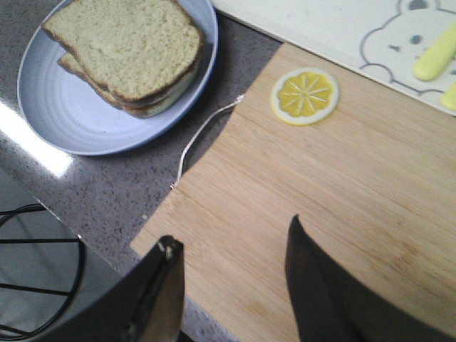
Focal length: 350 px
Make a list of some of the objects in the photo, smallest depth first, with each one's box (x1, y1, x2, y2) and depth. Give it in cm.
- wooden cutting board: [132, 44, 456, 342]; 27.7 cm
- yellow plastic utensil: [440, 83, 456, 110]; 29.0 cm
- yellow plastic utensil: [413, 21, 456, 81]; 30.5 cm
- lemon slice: [270, 68, 339, 125]; 31.1 cm
- bread slice: [42, 0, 204, 108]; 32.8 cm
- white bear tray: [212, 0, 456, 116]; 32.9 cm
- bread slice: [58, 52, 196, 118]; 38.8 cm
- blue plate: [18, 0, 218, 155]; 39.3 cm

